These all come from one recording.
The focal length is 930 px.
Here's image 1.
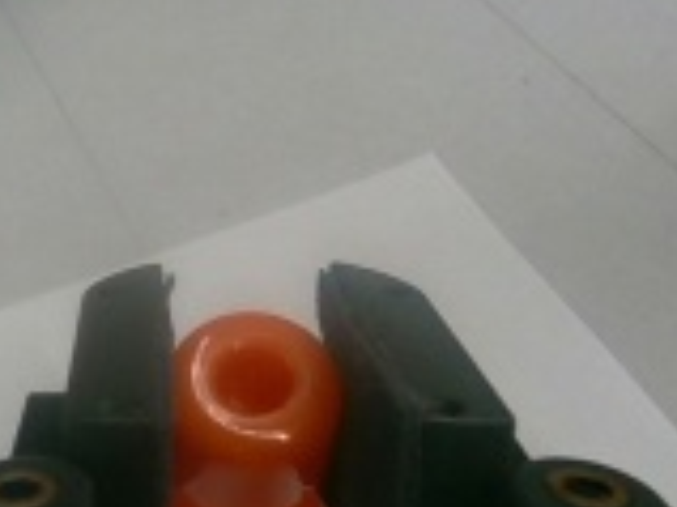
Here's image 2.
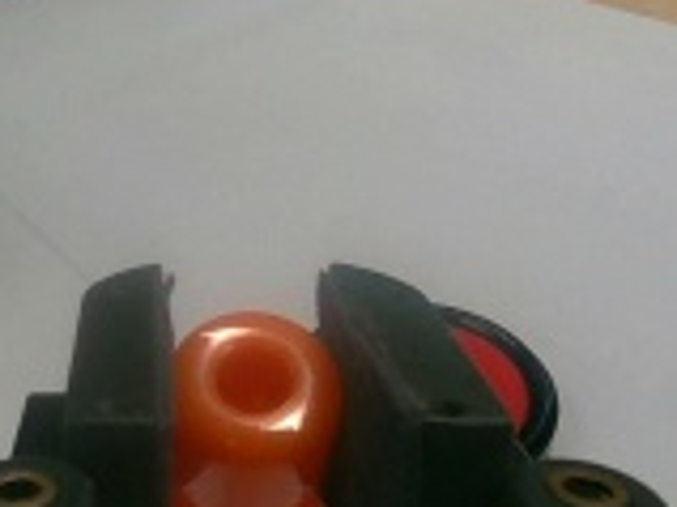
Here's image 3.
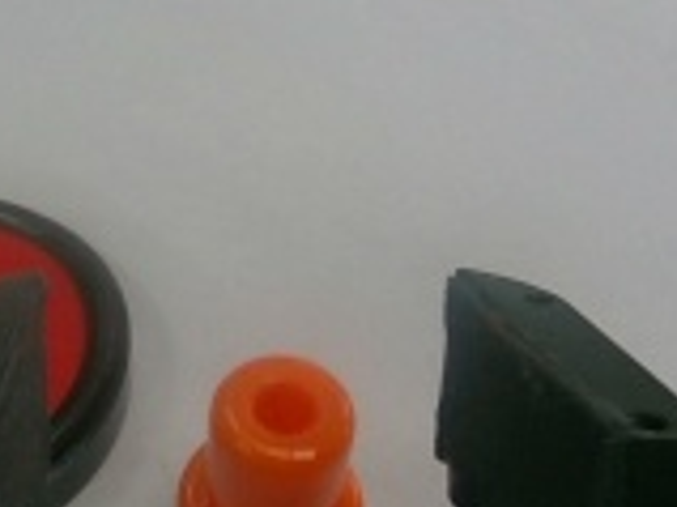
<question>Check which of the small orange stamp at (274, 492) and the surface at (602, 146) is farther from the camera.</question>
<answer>Probably the surface at (602, 146).</answer>
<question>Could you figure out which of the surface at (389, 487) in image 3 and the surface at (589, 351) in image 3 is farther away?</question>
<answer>I think the surface at (389, 487) in image 3.</answer>
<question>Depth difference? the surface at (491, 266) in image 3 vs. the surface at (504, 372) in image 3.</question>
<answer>Just about 9.5 cm.</answer>
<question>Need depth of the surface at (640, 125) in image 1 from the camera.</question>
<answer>It's about 18.5 cm away.</answer>
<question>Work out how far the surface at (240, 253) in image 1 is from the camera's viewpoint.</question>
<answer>Close to 15.8 cm.</answer>
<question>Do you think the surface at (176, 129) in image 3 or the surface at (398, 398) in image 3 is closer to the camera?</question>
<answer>It looks like the surface at (398, 398) in image 3 is nearer.</answer>
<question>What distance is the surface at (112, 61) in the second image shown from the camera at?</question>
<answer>About 44.5 cm.</answer>
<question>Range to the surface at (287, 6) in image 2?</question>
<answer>I'd say 49.2 cm.</answer>
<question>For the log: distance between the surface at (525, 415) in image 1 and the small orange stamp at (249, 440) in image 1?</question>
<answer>Just about 6.6 cm.</answer>
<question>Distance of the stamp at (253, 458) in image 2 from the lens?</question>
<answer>7.9 cm, roughly.</answer>
